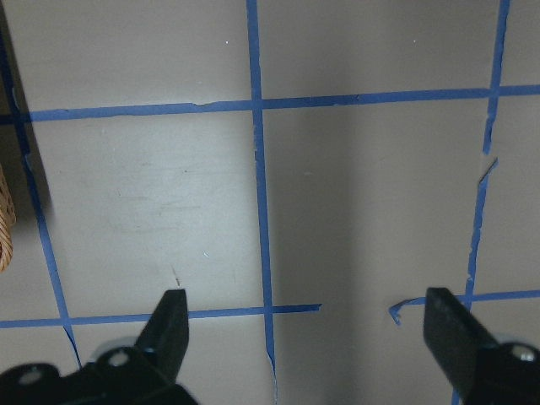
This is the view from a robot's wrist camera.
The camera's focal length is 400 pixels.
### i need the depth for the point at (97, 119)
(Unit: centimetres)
39 centimetres

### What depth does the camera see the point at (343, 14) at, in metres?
0.37 metres

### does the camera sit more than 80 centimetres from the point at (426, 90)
no

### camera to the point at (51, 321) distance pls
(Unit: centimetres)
46 centimetres

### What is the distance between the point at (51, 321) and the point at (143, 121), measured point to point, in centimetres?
27 centimetres

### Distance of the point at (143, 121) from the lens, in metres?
0.39 metres

